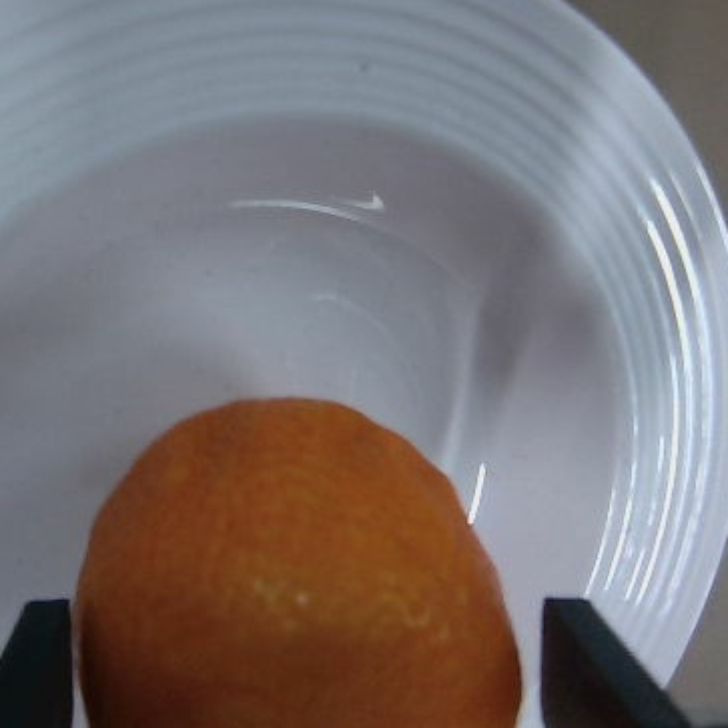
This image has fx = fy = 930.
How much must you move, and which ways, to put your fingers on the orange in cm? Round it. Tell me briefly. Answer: Move the gripper 0 cm to the left, 2 cm up and 3 cm back.
